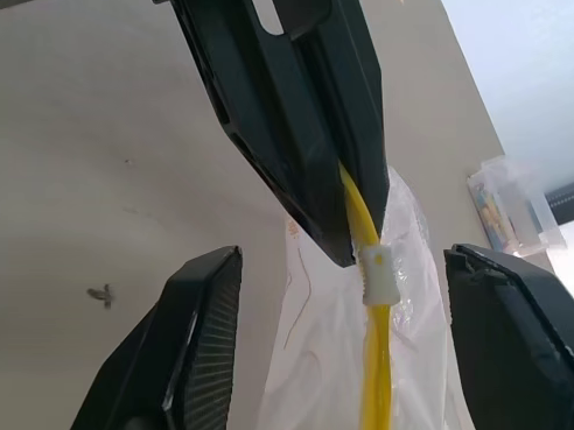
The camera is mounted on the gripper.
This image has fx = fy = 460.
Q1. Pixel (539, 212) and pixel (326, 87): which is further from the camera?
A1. Pixel (539, 212)

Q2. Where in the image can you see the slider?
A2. (379, 276)

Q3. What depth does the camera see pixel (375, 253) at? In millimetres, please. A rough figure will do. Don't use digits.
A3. Ninety-three millimetres

